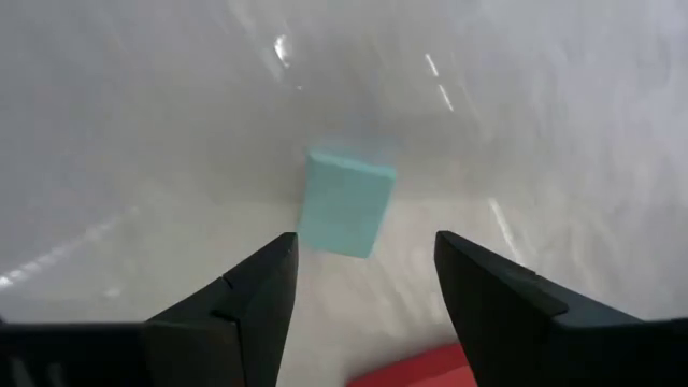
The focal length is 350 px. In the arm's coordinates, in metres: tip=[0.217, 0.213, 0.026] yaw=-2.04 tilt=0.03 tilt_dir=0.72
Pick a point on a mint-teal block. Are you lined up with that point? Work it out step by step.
Mint-teal block: at (344, 202)
Spot straight below the gripper: (371, 215)
Gap right in the image ≈ -0.011 m
Gap up in the image ≈ 0.006 m
Image right, in the arm's axes = (cos(yaw), sin(yaw)) = (cos(-2.04), sin(-2.04)) = (-0.452, -0.892)
Image up, in the arm's axes = (-sin(yaw), cos(yaw)) = (0.892, -0.452)
Move = gap right · image right + gap up · image up = -0.011 · (-0.452, -0.892) + 0.006 · (0.892, -0.452) = (0.010, 0.007) m
New position = tip + move = (0.217, 0.213) + (0.010, 0.007) = (0.227, 0.220) m
Distance to move = √(0.010² + 0.007²) = 0.012 m
Lined up (within 0.02 m)? 0.012 < 0.02, so yes
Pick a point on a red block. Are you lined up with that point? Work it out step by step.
Red block: at (419, 371)
Spot straight below the gripper: (371, 215)
Gap right in the image ≈ 0.022 m
Gap up in the image ≈ -0.071 m
Image right, in the arm's axes = (cos(yaw), sin(yaw)) = (cos(-2.04), sin(-2.04)) = (-0.452, -0.892)
Image up, in the arm's axes = (-sin(yaw), cos(yaw)) = (0.892, -0.452)
Move = gap right · image right + gap up · image up = 0.022 · (-0.452, -0.892) + (-0.071) · (0.892, -0.452) = (-0.073, 0.012) m
New position = tip + move = (0.217, 0.213) + (-0.073, 0.012) = (0.144, 0.225) m
Distance to move = √((-0.073)² + 0.012²) = 0.074 m
Lined up (within 0.02 m)? 0.074 ≥ 0.02, so no
